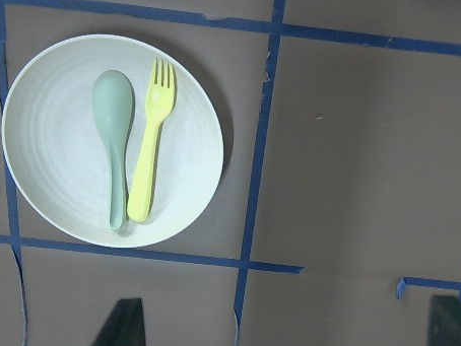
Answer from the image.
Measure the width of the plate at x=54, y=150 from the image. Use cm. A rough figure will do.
Approx. 20 centimetres
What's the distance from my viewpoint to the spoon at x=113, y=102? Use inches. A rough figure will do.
Approx. 17 inches
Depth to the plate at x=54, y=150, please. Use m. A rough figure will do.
Approx. 0.45 metres
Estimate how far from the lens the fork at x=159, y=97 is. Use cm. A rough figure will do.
Approx. 43 centimetres
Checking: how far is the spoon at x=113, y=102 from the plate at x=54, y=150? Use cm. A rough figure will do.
Approx. 8 centimetres
